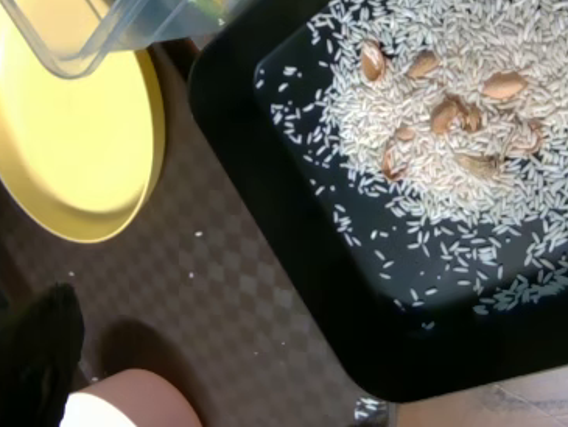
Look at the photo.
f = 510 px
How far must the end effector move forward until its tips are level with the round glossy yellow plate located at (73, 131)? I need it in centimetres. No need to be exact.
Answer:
25 cm
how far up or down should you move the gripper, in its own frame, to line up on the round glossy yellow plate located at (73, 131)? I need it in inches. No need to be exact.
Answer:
3 in down
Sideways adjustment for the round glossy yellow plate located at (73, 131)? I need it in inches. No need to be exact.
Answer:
7 in to the left
